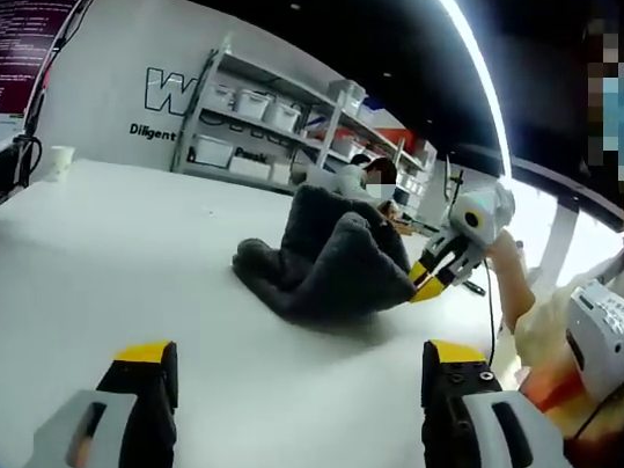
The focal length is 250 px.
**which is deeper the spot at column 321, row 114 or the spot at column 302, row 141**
the spot at column 321, row 114

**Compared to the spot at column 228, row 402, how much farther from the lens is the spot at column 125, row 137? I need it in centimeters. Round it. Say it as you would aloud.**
one hundred seventy centimetres

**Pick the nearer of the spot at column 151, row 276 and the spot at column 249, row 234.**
the spot at column 151, row 276

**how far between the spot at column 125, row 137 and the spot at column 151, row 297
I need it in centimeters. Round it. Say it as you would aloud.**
two hundred sixty-one centimetres

